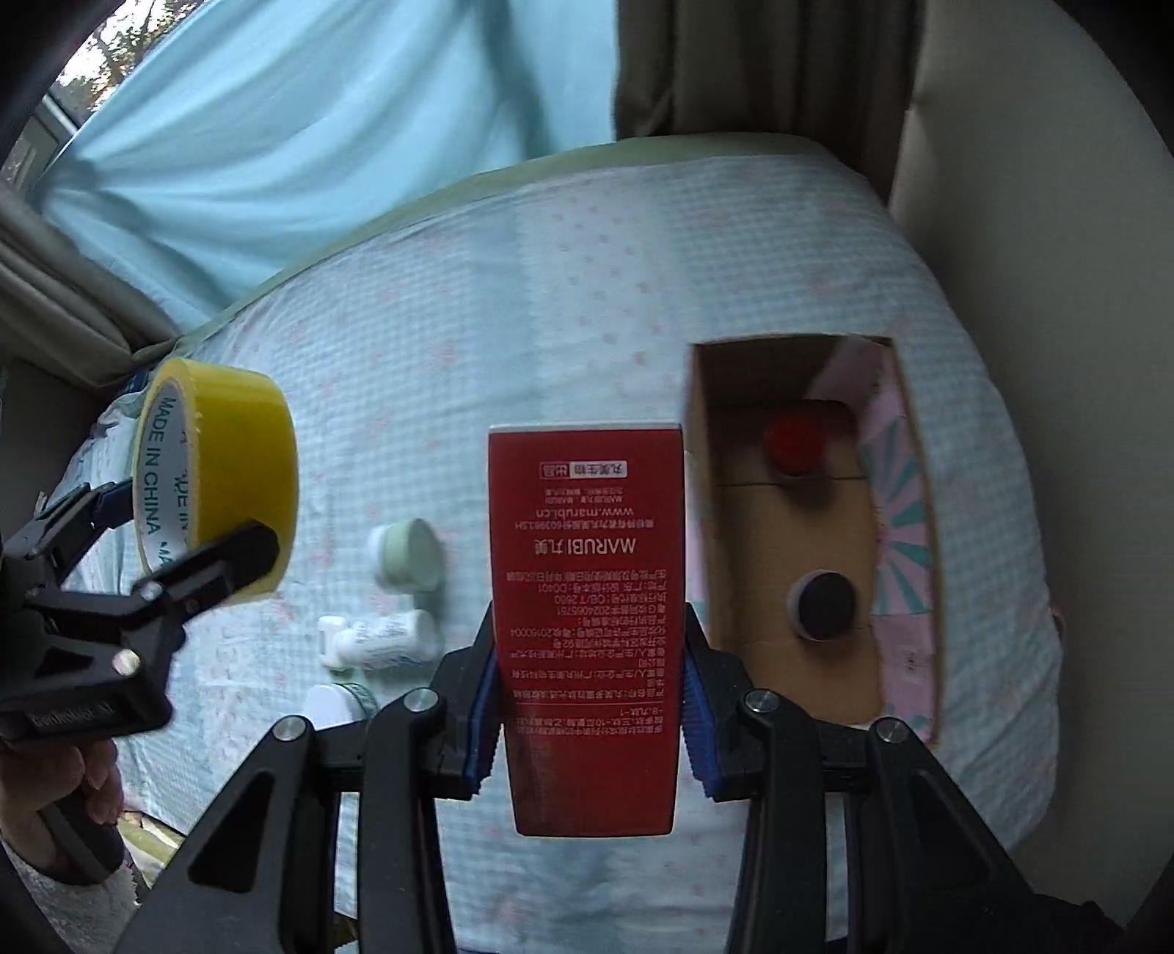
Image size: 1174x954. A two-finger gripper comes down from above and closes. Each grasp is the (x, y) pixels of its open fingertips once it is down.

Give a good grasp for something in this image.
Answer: [[369, 610], [375, 678]]

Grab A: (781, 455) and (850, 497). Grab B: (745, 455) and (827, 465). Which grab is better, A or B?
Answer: B

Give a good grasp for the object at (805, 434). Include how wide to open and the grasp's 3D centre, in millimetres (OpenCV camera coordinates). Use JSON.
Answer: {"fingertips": [[754, 432], [821, 478]], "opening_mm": 72, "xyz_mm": [173, -41, 359]}

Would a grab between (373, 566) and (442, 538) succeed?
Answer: Yes

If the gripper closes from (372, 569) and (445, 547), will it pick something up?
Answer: Yes

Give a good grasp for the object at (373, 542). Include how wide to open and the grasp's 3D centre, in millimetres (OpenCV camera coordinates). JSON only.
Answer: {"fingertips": [[395, 520], [414, 606]], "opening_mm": 86, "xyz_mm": [-170, 55, 392]}

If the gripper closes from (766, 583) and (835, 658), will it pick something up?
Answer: Yes

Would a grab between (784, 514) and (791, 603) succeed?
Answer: No

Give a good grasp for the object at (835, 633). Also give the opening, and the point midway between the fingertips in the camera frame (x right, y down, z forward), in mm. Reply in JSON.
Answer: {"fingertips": [[814, 561], [817, 651]], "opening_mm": 74, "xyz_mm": [187, 84, 326]}

